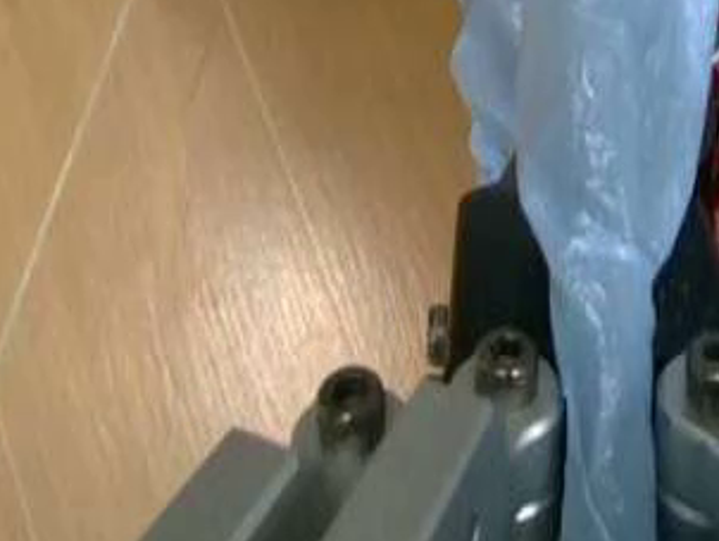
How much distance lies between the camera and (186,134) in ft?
1.266

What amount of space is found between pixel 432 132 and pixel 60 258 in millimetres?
173

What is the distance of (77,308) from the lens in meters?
0.377

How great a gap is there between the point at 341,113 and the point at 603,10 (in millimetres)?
298

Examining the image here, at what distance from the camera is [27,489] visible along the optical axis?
1.203ft

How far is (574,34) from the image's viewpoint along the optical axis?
0.088m

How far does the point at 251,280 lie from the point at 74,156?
9.4 cm

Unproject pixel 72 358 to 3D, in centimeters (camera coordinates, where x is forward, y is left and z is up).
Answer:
(37.4, 12.2, -2.7)

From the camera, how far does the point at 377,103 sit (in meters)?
0.379

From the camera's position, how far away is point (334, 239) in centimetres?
37.1

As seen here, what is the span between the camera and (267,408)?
0.362 meters

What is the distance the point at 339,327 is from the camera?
0.364m

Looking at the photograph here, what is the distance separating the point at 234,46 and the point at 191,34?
2.1cm

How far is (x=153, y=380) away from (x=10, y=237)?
0.083 meters

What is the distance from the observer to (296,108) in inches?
15.08

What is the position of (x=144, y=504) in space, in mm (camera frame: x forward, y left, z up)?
(361, 88, -73)

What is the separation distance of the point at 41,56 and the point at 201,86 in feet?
0.249

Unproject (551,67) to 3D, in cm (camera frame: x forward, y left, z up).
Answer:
(9.0, -2.3, 1.8)
